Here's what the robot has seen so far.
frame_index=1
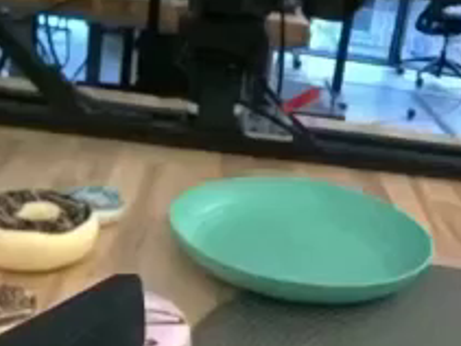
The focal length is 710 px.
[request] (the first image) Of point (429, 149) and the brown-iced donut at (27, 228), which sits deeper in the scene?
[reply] Point (429, 149).
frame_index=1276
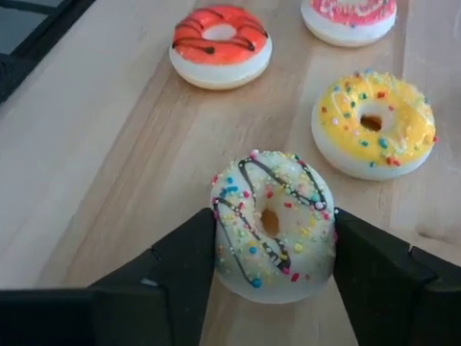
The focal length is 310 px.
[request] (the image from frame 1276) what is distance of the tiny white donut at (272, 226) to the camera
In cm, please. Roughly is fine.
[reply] 10 cm.
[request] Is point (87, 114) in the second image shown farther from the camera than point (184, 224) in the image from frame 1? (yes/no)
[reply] No.
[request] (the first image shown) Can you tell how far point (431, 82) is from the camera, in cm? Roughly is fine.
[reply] 439 cm.
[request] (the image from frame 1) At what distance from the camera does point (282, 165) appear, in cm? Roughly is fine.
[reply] 73 cm.
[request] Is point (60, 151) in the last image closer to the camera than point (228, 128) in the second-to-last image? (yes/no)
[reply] Yes.
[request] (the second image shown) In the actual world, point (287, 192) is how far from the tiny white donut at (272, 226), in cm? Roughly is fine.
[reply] 1 cm.
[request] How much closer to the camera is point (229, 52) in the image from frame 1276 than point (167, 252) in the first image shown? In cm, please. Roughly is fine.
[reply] 39 cm.
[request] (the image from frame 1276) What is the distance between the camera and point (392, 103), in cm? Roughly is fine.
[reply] 12 cm.
